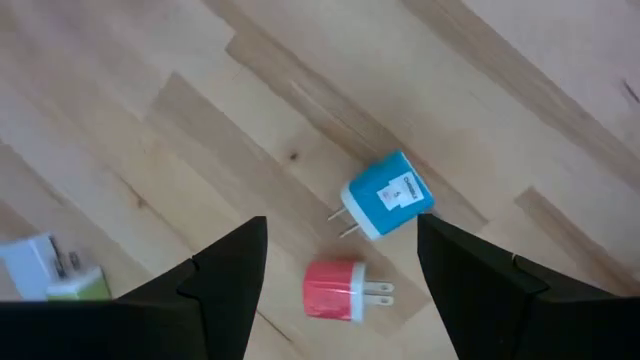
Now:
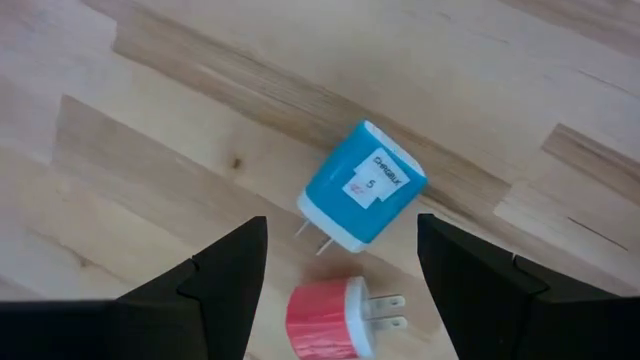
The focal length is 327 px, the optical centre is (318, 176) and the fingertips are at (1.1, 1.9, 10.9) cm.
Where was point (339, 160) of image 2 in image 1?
[378, 172]
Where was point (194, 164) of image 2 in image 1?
[259, 148]
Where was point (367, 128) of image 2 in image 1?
[403, 156]
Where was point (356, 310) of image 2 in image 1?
[359, 286]
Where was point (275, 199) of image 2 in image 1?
[314, 189]
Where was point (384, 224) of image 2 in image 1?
[398, 224]
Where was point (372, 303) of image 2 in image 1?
[368, 284]
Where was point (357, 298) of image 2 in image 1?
[361, 277]
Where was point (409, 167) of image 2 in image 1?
[425, 189]
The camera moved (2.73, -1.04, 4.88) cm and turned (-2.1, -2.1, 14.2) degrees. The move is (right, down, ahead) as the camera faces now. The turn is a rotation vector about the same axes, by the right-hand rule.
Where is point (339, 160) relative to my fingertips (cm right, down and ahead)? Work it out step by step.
Match in image 1: (378, 172)
Lens distortion: small
Without the rotation = (378, 172) rotated by (2.1, 2.1, -14.2) degrees = (386, 144)
Shift in x = 386 - 339 = 47 px
Pixels from centre = 386 - 318 = 68 px
Depth = (focal length * move right - pixels from centre * move ahead) / shift = (327 * 2.73 - 68 * 4.88) / 47 = (892.71 - 331.84) / 47 = 560.87 / 47 = 11.9 cm
Right of the camera = (x - centre x) * depth / focal length = (339 - 318) * 11.9 / 327 = 0.8 cm
Down from the camera = (y - centre y) * depth / focal length = (160 - 176) * 11.9 / 327 = -0.6 cm
Offset = (right, down, depth) - fingertips = (0.8, -0.6, 11.9) - (1.1, 1.9, 10.9) = (-0.3, -2.5, 1.0) cm
Between the fingers? no
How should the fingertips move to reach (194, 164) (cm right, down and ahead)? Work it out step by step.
Match in image 1: (259, 148)
Lens distortion: small
Without the rotation = (259, 148) rotated by (2.1, 2.1, -14.2) degrees = (265, 150)
Shift in x = 265 - 194 = 71 px
Pixels from centre = 265 - 318 = -53 px
Depth = (focal length * move right - pixels from centre * move ahead) / shift = (327 * 2.73 - (-53) * 4.88) / 71 = (892.71 - (-258.64)) / 71 = 1151.35 / 71 = 16.2 cm
Right of the camera = (x - centre x) * depth / focal length = (194 - 318) * 16.2 / 327 = -6.1 cm
Down from the camera = (y - centre y) * depth / focal length = (164 - 176) * 16.2 / 327 = -0.6 cm
Offset = (right, down, depth) - fingertips = (-6.1, -0.6, 16.2) - (1.1, 1.9, 10.9) = (-7.2, -2.5, 5.3) cm
Between the fingers? no
